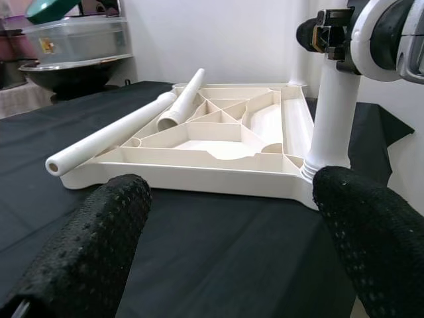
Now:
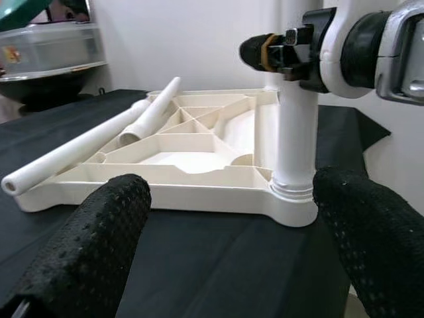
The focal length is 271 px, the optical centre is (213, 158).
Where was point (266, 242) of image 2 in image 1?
[295, 224]
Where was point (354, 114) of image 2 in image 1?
[377, 111]
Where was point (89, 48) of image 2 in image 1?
[117, 41]
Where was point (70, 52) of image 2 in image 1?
[99, 44]
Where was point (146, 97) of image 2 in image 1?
[171, 88]
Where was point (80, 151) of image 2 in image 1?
[117, 135]
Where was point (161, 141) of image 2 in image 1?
[190, 129]
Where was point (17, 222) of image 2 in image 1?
[63, 197]
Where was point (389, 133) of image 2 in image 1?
[412, 131]
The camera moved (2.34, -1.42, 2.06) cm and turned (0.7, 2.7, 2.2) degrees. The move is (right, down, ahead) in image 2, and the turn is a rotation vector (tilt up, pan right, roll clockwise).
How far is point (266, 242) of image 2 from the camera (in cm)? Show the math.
In image 1: (295, 224)
Lens distortion: small
Corrected for the turn = (295, 224) rotated by (-0.7, -2.7, -2.2) degrees = (284, 224)
Shift in x = 284 − 266 = 18 px
Pixels from centre = 284 − 213 = 71 px
Depth = (focal length × move right − pixels from centre × move ahead) ÷ shift = (271 × 2.34 − 71 × 2.06) ÷ 18 = (634.14 − 146.26) ÷ 18 = 487.88 ÷ 18 = 27.1 cm
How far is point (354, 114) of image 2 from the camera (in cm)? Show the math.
In image 1: (377, 111)
Lens distortion: small
Corrected for the turn = (377, 111) rotated by (-0.7, -2.7, -2.2) degrees = (358, 110)
Shift in x = 358 − 354 = 4 px, too small to triangulate
Estimated depth ≈ 59.5 cm
